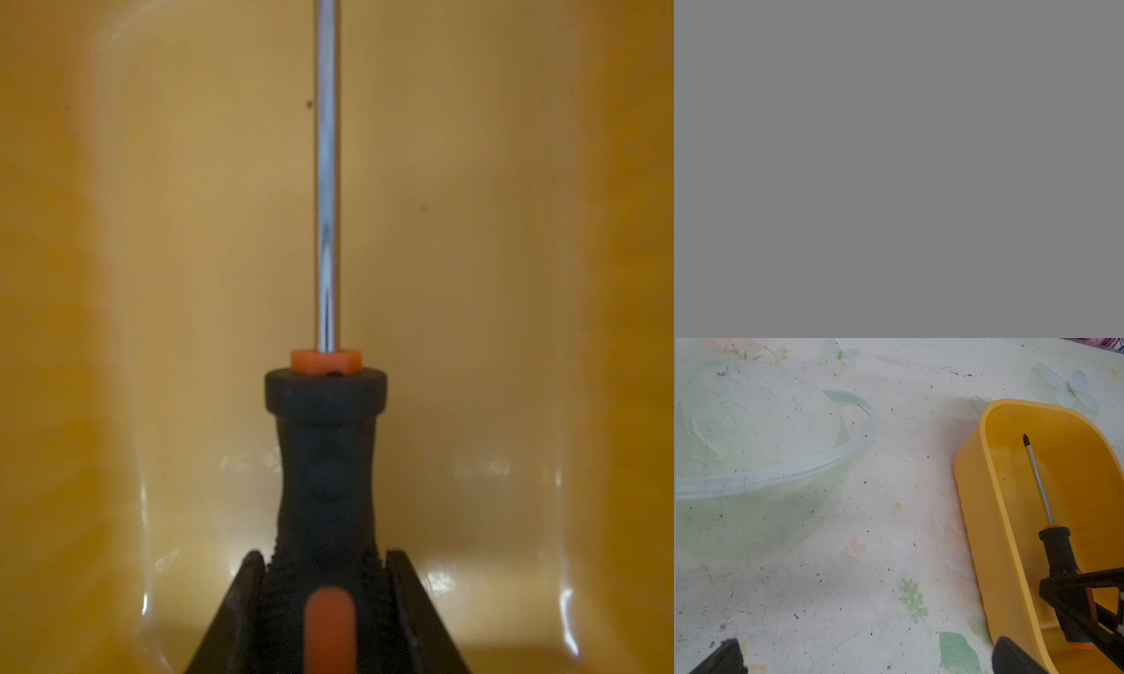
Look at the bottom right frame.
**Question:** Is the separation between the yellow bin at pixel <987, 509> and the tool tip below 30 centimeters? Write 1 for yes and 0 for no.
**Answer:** 1

